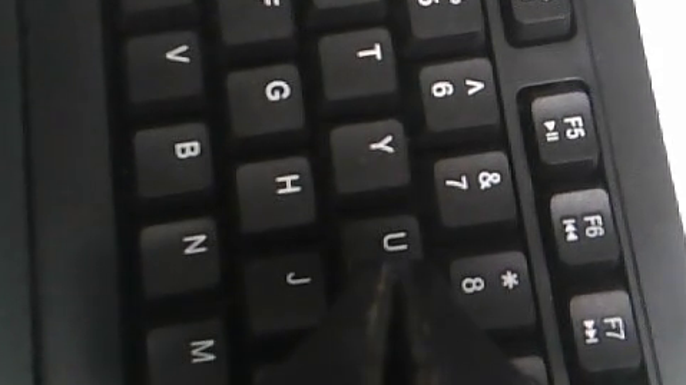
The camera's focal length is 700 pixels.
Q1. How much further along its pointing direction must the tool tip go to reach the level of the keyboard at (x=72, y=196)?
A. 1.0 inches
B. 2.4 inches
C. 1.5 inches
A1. A

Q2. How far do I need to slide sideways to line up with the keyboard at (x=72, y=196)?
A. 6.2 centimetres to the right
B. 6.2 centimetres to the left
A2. B

